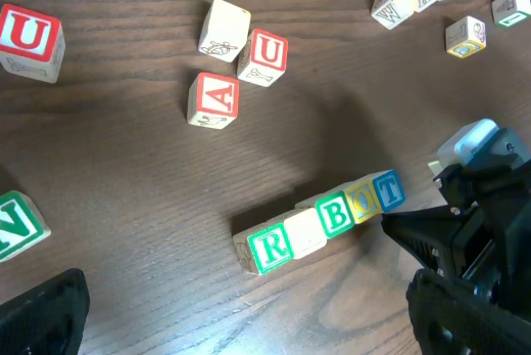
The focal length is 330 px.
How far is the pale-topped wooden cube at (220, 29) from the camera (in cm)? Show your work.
Physical size ≈ 3.3 cm
Opposite edges: (203, 23), (245, 38)
Size in the image = √((245 − 203)² + (38 − 23)²) = 45 px
Depth = focal length × physical size ÷ size in the image = 330 × 3.3 ÷ 45 = 24.2 cm
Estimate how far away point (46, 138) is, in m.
0.21
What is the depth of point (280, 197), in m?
0.27
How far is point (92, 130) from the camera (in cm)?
22.7
